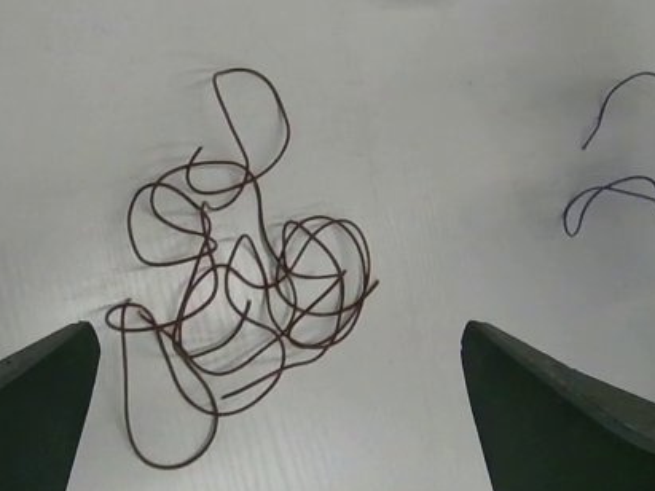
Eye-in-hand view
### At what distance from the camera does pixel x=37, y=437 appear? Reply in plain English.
Pixel x=37, y=437 has a depth from the camera of 10.8cm.

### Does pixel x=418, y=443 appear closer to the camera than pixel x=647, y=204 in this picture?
yep

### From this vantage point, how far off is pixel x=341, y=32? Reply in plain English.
The distance from the camera to pixel x=341, y=32 is 37.1cm.

